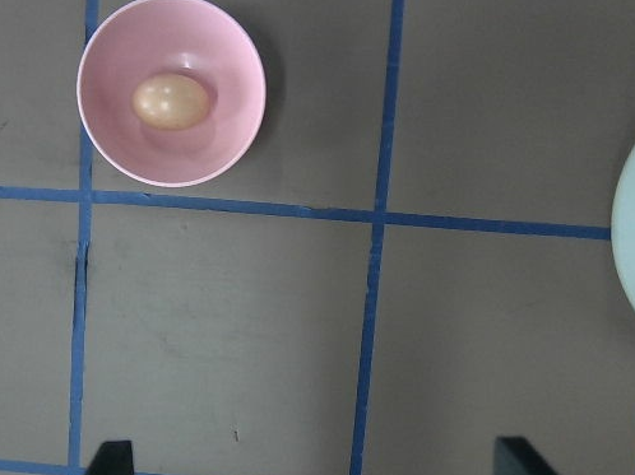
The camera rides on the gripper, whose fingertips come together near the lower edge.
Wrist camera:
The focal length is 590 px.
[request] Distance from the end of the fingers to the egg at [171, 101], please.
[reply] The gap is 33.2 cm.
